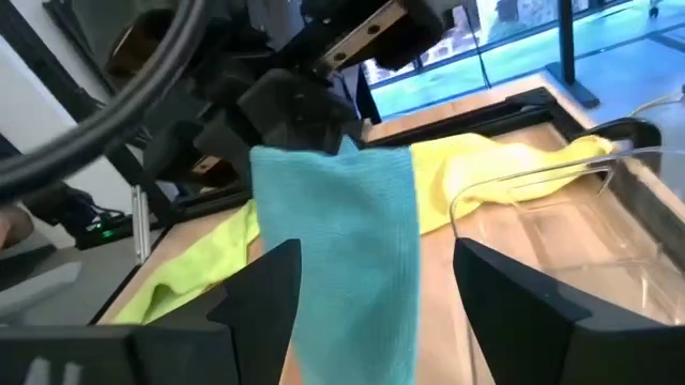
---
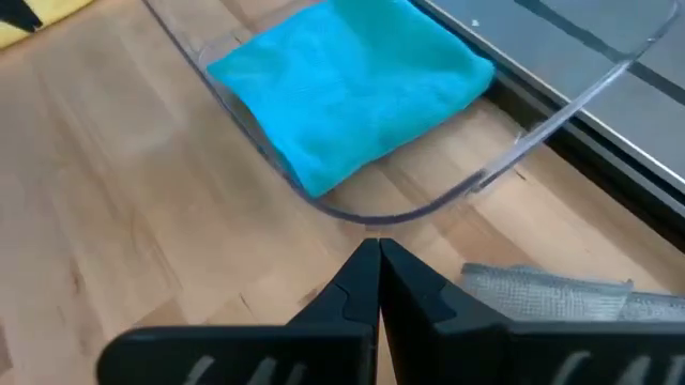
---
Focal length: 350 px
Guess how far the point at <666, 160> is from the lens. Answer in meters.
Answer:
Along the camera's viewing axis, the point at <666, 160> is 0.22 meters out.
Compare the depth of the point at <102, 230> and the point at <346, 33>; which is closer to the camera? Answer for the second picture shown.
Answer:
Looking at the point at <102, 230> and the point at <346, 33>, the camera sits closer to the point at <102, 230>.
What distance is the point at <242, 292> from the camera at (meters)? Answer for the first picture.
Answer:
The camera is separated from the point at <242, 292> by 0.07 meters.
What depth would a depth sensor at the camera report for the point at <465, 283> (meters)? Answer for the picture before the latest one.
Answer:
From where the picture was taken, the point at <465, 283> is about 0.10 meters away.
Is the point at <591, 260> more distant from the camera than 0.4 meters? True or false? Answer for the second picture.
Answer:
false
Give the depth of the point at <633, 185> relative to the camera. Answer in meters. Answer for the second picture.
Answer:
The distance from the camera to the point at <633, 185> comes out to 0.21 meters.
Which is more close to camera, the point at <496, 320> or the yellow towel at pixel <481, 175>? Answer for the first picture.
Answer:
Comparing the point at <496, 320> and the yellow towel at pixel <481, 175>, the smaller distance from the camera belongs to the point at <496, 320>.
